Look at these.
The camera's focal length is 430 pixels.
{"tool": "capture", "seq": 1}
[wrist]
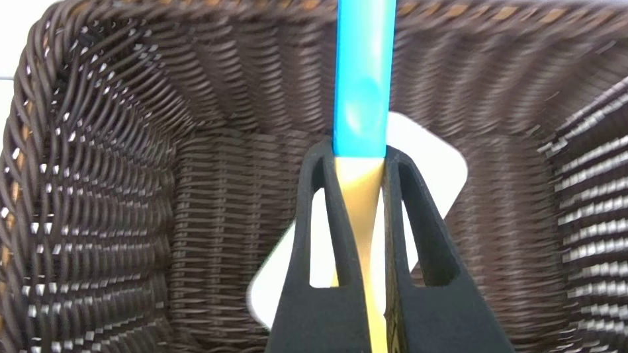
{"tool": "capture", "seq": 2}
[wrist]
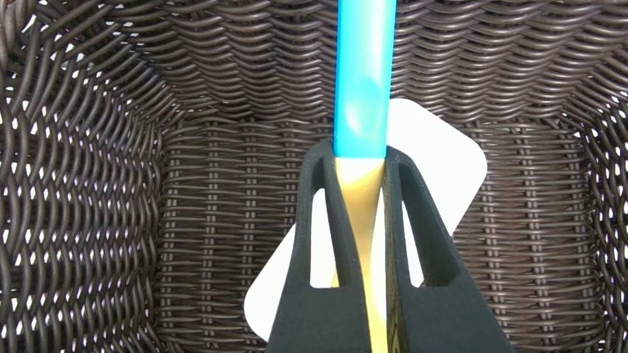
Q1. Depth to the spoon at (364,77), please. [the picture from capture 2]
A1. 0.113m.

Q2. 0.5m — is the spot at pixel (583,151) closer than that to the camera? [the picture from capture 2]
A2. Yes.

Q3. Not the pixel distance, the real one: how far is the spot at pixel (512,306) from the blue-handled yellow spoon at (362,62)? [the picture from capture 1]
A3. 0.200m.

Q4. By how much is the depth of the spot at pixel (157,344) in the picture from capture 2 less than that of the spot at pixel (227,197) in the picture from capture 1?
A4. 0.045m.

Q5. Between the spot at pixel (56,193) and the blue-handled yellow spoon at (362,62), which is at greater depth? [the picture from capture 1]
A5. The spot at pixel (56,193).

